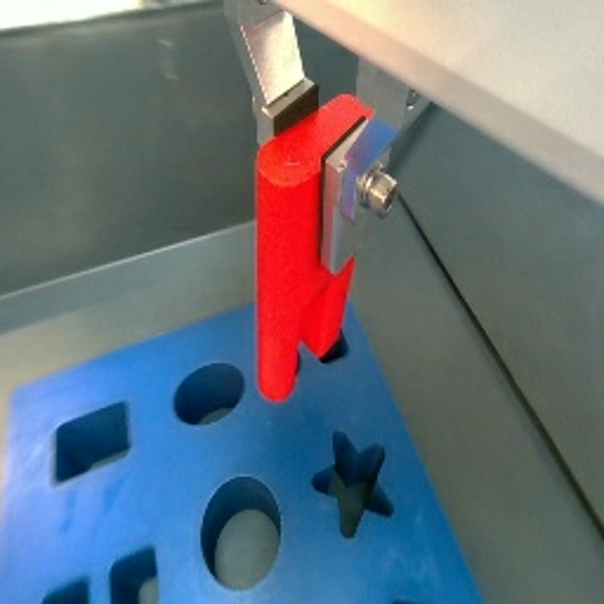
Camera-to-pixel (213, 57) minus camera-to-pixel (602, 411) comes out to 5.5 cm.
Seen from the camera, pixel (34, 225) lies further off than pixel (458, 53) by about 24.5 cm.
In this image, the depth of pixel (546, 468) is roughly 26.6 cm.
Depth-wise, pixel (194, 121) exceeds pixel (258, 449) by 10.4 cm.
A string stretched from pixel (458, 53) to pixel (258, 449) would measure 18.7 cm.
